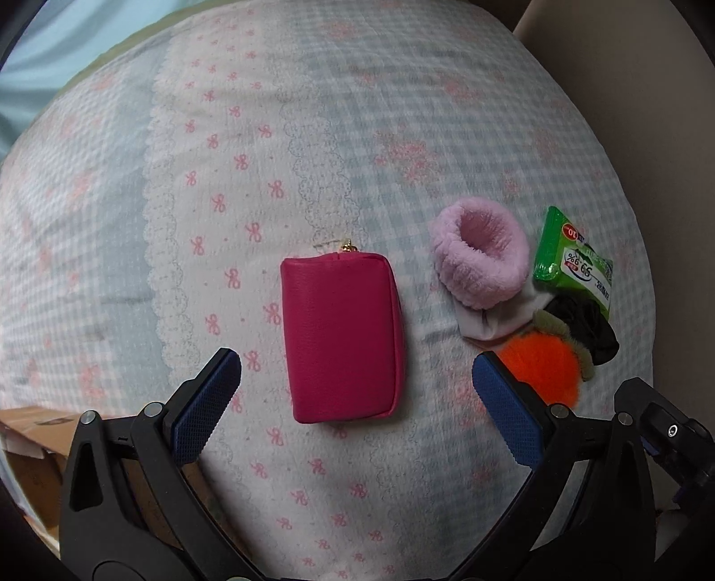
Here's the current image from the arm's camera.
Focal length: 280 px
nearest to cam (the spot at pixel [547, 332]|the spot at pixel [443, 113]) = the spot at pixel [547, 332]
nearest to cam (the spot at pixel [418, 461]|the spot at pixel [410, 142]) = the spot at pixel [418, 461]
nearest to cam (the spot at pixel [230, 165]|the spot at pixel [509, 212]) = the spot at pixel [509, 212]
camera-to-spot at pixel [332, 89] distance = 21.2 cm
